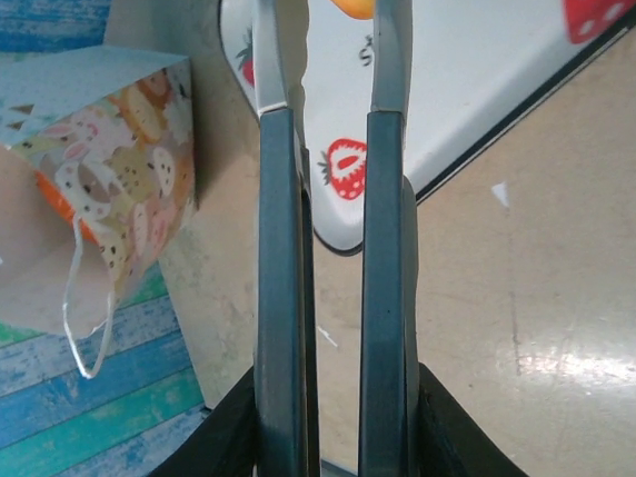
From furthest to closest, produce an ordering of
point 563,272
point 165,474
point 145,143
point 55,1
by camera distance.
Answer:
point 55,1, point 145,143, point 563,272, point 165,474

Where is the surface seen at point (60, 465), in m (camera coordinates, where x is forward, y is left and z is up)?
(0.782, 0.457, -0.403)

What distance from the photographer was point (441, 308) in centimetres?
29.2

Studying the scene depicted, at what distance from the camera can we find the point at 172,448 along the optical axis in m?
0.887

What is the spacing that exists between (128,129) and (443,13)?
0.954 feet

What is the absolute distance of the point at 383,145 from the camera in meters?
0.086

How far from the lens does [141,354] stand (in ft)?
2.908

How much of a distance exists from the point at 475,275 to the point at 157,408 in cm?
81.5

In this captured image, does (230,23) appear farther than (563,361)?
Yes

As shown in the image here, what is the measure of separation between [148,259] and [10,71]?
20.4cm

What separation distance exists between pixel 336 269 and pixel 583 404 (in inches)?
8.22

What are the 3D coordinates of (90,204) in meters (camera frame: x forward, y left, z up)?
(0.335, 0.173, 0.026)

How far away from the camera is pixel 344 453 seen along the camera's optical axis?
0.461 metres

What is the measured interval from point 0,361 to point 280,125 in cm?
89.7

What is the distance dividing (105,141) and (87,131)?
0.64 inches

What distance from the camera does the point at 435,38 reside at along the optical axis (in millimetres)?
239

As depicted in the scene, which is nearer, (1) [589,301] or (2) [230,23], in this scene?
(1) [589,301]

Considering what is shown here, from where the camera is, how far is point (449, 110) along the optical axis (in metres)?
0.244

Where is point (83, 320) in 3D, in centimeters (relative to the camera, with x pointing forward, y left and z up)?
(38.8, 20.6, -7.2)

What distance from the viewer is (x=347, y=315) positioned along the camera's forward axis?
15.23 inches

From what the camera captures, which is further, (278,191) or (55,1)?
(55,1)

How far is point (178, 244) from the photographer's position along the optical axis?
0.738 meters

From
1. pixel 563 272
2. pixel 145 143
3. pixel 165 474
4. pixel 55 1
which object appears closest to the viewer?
pixel 165 474
